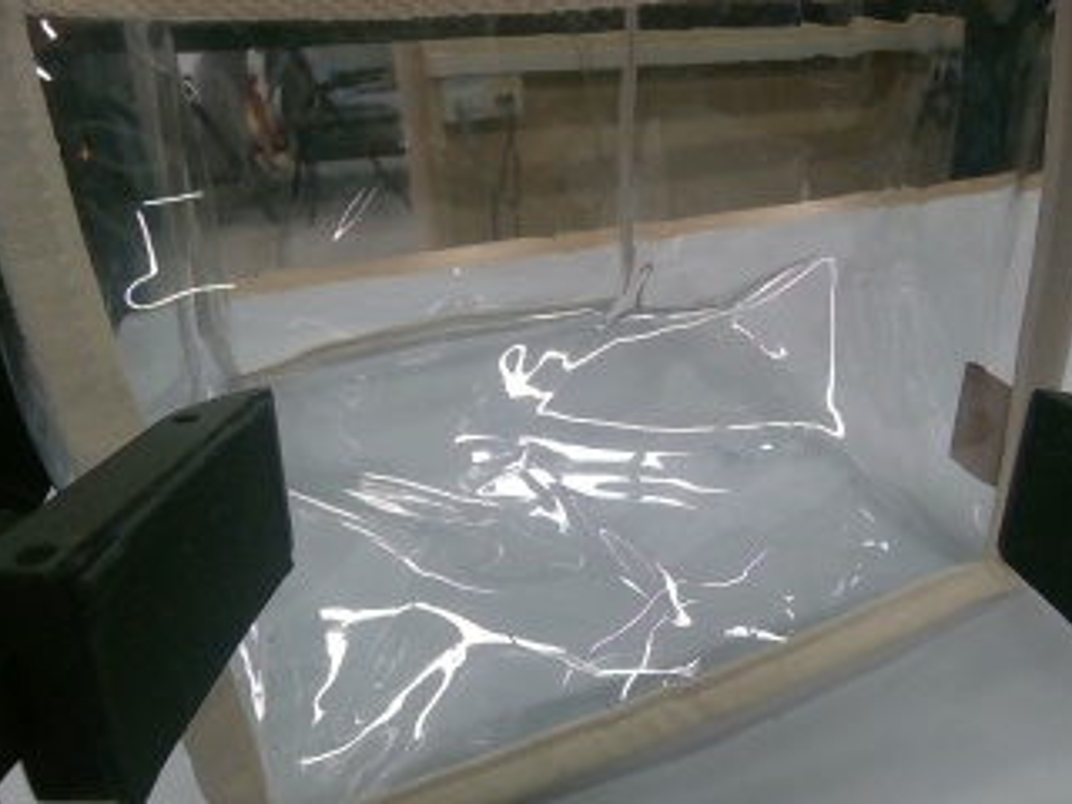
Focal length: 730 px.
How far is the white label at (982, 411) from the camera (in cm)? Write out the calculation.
Physical size ≈ 3.0 cm
Edge pixels: (973, 475), (988, 372)
Apparent size = √((988 - 973)² + (475 - 372)²) = 104 px
Distance = focal length · physical size / apparent size = 730 · 3.0 / 104 = 21.1 cm
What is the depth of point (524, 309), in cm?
38.6
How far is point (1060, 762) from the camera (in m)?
0.16
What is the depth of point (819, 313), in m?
0.39
